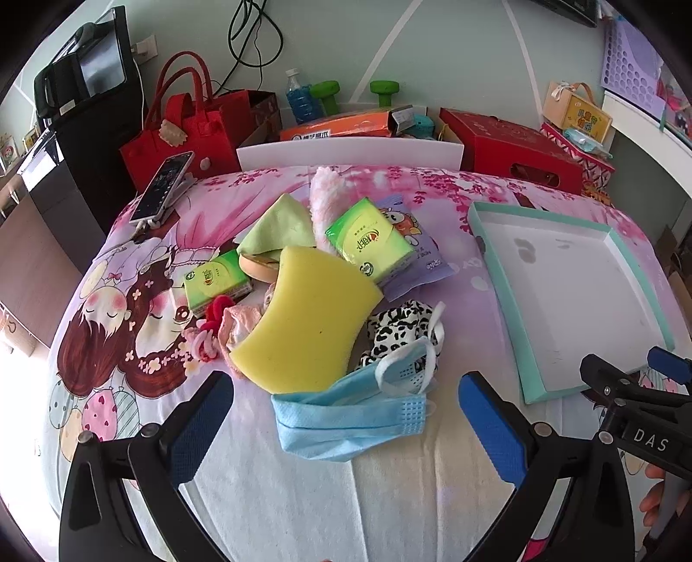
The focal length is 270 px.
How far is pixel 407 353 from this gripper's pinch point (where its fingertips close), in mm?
32

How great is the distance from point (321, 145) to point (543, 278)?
38.7cm

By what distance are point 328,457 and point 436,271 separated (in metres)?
0.163

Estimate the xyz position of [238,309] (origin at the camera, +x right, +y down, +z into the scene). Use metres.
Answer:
(-0.079, 0.008, 0.187)

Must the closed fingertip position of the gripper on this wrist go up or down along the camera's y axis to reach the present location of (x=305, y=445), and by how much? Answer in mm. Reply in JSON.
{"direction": "down", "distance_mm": 41}

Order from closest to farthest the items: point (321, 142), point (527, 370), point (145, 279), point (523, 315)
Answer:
point (527, 370)
point (523, 315)
point (145, 279)
point (321, 142)

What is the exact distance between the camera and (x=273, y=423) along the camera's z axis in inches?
6.72

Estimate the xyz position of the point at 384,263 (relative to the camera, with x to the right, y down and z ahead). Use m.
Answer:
(0.029, -0.025, 0.193)

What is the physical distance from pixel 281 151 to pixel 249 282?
0.298m

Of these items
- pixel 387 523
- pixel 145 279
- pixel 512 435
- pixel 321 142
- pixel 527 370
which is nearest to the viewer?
pixel 512 435

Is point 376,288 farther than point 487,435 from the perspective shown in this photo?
Yes

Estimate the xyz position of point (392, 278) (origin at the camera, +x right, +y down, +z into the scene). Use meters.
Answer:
(0.038, -0.015, 0.206)

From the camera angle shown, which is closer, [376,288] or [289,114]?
[376,288]

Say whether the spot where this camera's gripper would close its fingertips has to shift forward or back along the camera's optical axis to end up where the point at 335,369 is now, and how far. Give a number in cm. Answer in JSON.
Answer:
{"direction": "forward", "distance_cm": 3.2}

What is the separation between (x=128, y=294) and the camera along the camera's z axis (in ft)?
0.788

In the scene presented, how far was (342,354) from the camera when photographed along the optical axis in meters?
0.168

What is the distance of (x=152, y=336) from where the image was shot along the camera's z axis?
217mm

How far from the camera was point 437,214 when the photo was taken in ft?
1.007

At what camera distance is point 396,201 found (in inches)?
9.56

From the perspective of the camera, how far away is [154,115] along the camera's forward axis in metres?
0.355

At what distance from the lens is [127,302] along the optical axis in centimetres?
23.5

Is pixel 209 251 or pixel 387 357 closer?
pixel 387 357

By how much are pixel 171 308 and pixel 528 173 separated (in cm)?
67.0

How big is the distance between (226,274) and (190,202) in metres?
0.233

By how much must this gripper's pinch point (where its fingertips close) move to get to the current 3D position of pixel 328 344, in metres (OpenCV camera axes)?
(-0.010, -0.006, 0.033)

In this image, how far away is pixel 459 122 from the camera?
461 millimetres

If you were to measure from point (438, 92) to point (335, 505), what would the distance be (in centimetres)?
82.8
